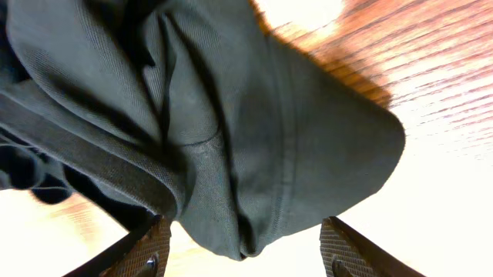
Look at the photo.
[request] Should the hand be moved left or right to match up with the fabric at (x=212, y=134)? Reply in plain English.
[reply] For alignment with the fabric at (x=212, y=134), the direction of travel is left.
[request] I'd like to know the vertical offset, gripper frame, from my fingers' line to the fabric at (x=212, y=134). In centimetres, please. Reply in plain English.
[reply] Viewed through the wrist-mounted camera, the fabric at (x=212, y=134) is displaced vertically from the gripper's boresight by 1.5 centimetres up.
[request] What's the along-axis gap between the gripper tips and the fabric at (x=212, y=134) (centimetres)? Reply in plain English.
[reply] The approach depth from the fingertips to the fabric at (x=212, y=134) is about 5.6 centimetres.
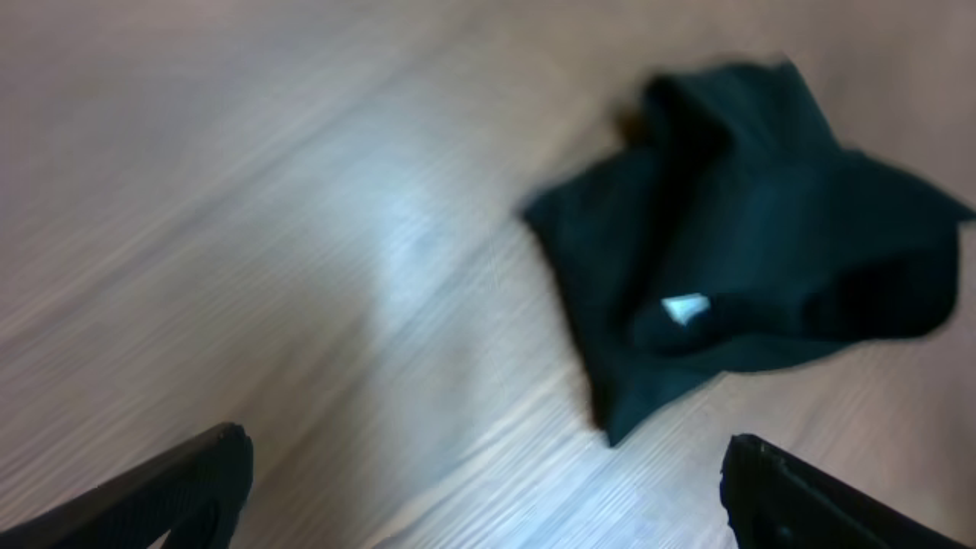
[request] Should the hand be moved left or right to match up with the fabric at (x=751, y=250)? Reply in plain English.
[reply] For alignment with the fabric at (x=751, y=250), the direction of travel is right.
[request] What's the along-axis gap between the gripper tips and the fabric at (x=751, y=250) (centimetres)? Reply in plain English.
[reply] The approach depth from the fingertips to the fabric at (x=751, y=250) is about 16.8 centimetres.
